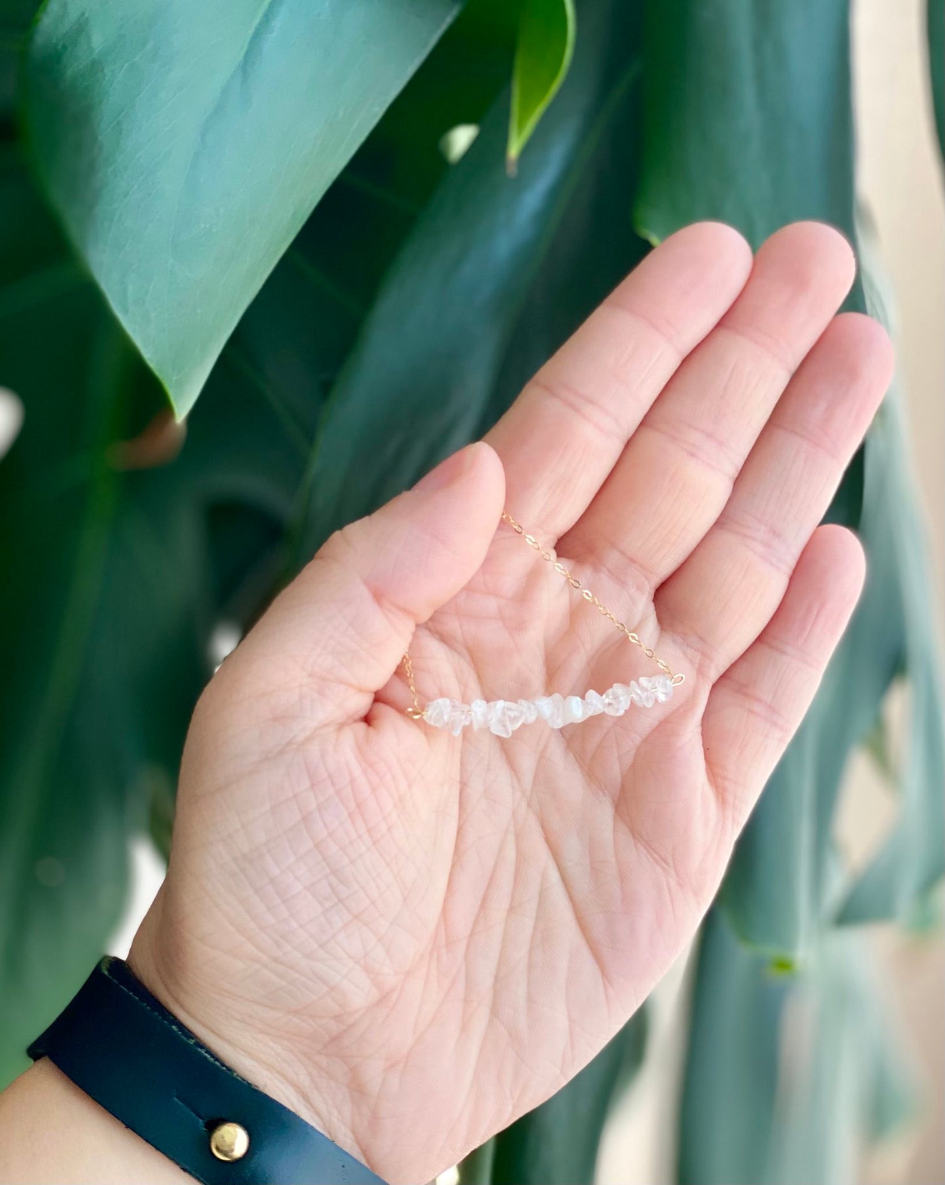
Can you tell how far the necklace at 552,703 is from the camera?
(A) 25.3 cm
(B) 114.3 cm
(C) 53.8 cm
A
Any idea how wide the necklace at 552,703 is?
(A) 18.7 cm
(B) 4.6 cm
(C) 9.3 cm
B
